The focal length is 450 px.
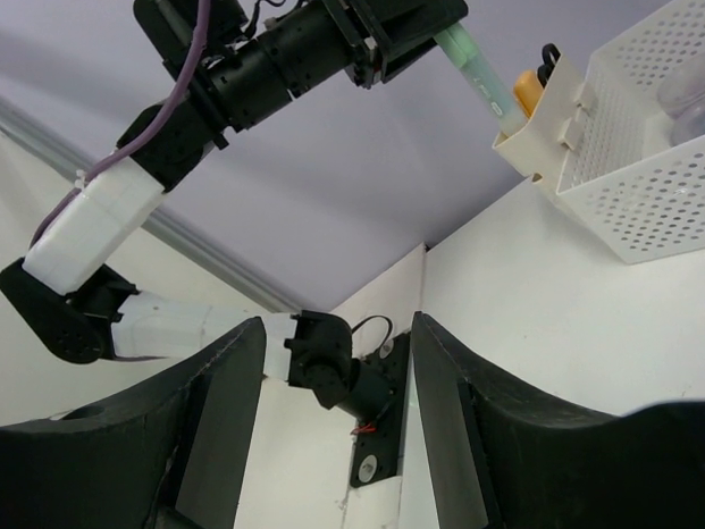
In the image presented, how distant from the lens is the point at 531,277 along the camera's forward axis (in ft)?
1.574

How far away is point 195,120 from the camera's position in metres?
0.352

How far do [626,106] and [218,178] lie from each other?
1.855 ft

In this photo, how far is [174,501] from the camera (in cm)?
7.4

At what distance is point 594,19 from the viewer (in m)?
0.489

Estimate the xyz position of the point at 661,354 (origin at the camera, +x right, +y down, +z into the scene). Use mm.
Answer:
(220, 64, 315)

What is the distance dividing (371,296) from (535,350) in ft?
1.264

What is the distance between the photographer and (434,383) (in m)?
0.110

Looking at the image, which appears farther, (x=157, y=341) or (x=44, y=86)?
(x=44, y=86)

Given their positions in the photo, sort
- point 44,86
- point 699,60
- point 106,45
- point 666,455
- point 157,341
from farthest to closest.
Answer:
point 44,86
point 106,45
point 157,341
point 699,60
point 666,455

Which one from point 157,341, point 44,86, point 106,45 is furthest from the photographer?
point 44,86

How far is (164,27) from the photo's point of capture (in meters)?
0.328

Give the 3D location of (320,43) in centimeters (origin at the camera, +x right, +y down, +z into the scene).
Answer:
(-2.4, -17.0, 34.3)

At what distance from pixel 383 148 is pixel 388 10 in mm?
296

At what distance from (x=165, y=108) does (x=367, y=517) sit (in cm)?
43.5

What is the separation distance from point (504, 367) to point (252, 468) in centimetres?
54.0

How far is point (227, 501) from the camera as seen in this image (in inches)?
4.12

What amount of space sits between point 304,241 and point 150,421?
714 mm

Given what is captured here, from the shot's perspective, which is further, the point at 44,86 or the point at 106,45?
the point at 44,86

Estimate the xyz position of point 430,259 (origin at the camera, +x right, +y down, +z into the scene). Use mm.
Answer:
(122, -8, 700)

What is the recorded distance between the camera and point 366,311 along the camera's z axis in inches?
30.00

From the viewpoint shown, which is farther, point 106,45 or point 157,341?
point 106,45

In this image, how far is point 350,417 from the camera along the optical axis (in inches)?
24.26
